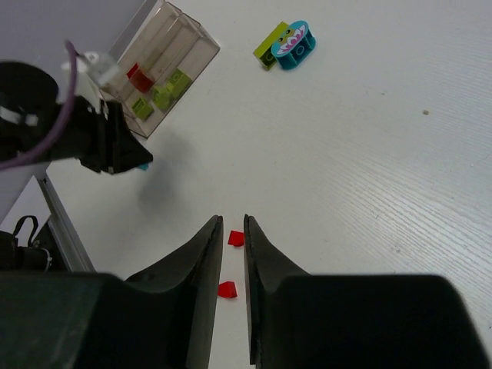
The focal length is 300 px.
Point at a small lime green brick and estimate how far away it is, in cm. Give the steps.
Location: (178, 81)
Opposite edges: (169, 91), (185, 75)
Apparent size = √((185 − 169)² + (91 − 75)²) = 23 px
Actual size ≈ 4.3 cm
Depth = focal length × actual size ÷ apparent size = 300 × 4.3 ÷ 23 = 56.1 cm
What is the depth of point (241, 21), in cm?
55.0
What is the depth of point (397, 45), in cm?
37.5
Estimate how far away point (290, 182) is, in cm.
39.5
